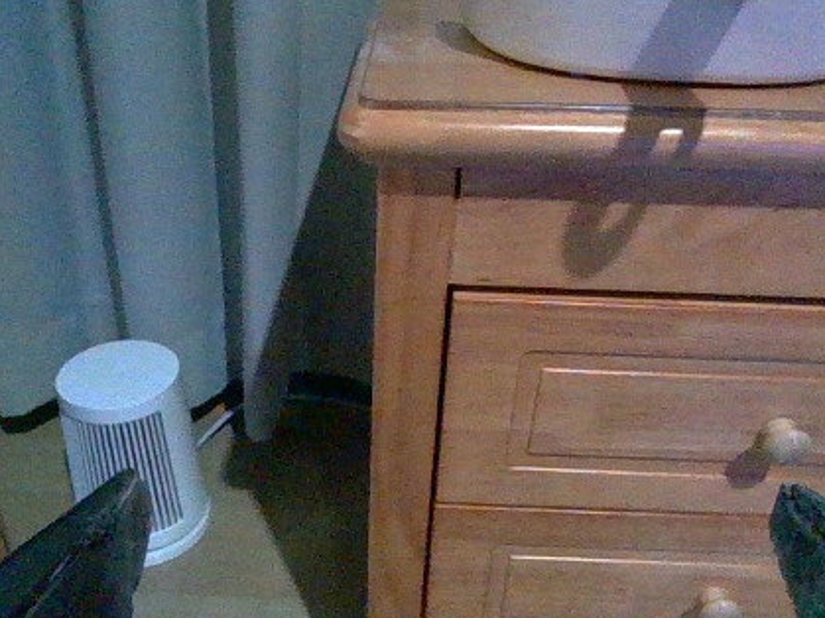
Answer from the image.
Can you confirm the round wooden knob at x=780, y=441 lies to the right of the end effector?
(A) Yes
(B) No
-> A
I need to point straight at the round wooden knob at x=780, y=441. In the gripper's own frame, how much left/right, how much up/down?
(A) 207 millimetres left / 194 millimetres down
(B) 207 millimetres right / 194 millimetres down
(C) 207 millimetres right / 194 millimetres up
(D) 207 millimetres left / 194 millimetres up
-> B
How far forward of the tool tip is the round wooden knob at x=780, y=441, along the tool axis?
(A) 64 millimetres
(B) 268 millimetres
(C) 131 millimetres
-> B
